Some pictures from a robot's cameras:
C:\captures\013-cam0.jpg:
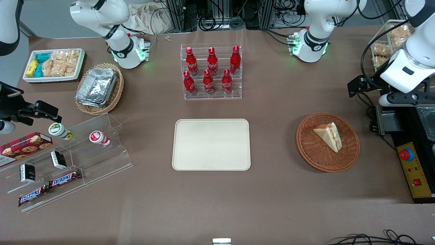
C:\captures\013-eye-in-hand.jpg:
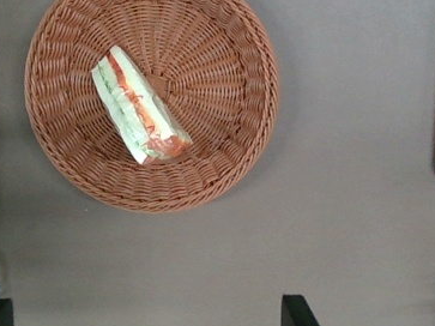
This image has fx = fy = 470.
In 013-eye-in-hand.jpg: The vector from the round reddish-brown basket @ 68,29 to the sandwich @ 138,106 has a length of 14 centimetres.
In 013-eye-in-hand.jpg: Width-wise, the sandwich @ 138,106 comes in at 6 centimetres.
